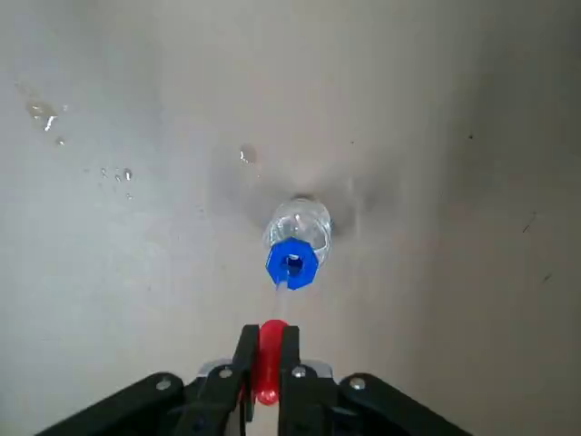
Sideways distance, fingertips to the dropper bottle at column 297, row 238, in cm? 1.2 cm to the right.
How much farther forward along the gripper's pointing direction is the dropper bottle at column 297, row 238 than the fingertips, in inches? About 3.8 in.
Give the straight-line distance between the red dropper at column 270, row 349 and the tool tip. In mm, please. About 12 mm.
